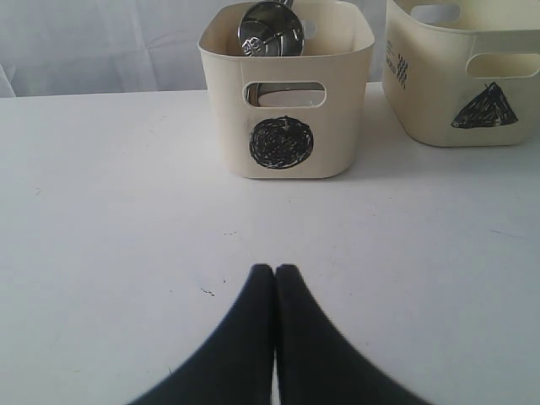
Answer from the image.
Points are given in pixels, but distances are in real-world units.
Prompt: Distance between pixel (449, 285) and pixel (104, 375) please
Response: 265 millimeters.

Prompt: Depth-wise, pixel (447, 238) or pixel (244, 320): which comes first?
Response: Pixel (244, 320).

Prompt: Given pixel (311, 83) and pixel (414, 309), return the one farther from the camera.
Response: Pixel (311, 83).

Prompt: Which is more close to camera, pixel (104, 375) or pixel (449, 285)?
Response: Pixel (104, 375).

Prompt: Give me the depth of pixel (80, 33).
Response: 723 millimeters.

